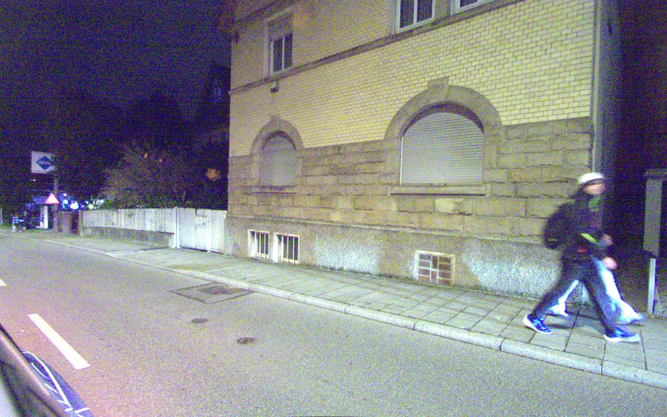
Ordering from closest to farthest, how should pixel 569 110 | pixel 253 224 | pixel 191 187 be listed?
pixel 569 110 < pixel 253 224 < pixel 191 187

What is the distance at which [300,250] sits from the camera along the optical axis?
869cm

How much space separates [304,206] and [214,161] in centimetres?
1658

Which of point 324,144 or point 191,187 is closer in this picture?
point 324,144

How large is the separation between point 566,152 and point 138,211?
632 inches

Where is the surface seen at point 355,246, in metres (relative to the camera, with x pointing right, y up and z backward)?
(0.59, -0.83, -7.55)

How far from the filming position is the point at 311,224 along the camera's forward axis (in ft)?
27.6

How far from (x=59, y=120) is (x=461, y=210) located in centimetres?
3156

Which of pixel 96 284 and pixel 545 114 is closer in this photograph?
pixel 545 114

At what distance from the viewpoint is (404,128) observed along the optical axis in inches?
278

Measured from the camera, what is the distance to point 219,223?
37.5 ft

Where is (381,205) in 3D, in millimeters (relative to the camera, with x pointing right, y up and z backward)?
(1115, 31, -7219)

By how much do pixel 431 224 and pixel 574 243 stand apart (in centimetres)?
290

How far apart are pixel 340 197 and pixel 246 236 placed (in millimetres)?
3704

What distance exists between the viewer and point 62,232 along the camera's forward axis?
2492 centimetres

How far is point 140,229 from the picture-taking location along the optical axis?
15.5m

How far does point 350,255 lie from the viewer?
768cm

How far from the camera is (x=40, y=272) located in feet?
29.2

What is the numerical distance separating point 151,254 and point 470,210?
10.4 metres

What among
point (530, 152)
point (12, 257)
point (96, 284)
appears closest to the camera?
point (530, 152)

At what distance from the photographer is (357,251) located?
24.7 ft

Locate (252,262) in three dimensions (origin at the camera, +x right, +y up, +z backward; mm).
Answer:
(-2070, -1459, -9479)

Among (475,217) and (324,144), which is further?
(324,144)
